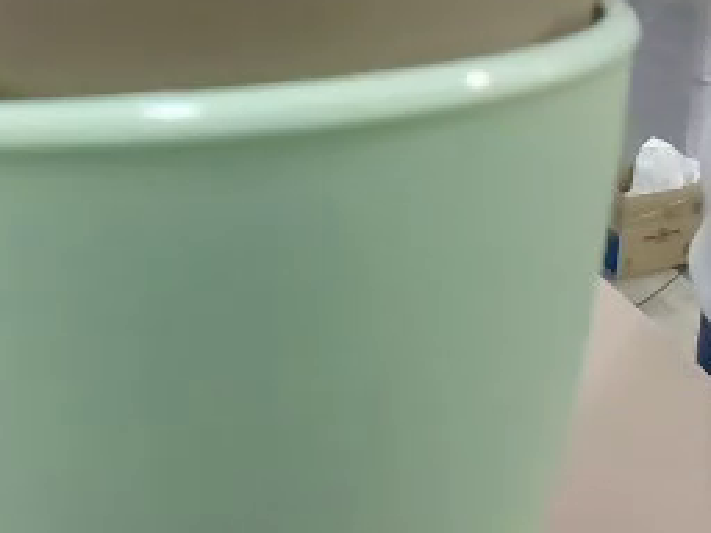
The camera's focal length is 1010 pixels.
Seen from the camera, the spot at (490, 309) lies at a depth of 0.070 metres.
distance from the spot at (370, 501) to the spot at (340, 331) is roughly 0.016 metres
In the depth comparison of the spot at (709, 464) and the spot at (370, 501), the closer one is the spot at (370, 501).
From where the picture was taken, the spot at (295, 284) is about 0.061 metres away.
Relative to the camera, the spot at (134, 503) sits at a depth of 0.067 metres.
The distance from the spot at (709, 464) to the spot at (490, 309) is 0.506 metres.
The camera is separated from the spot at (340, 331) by 0.064 metres.
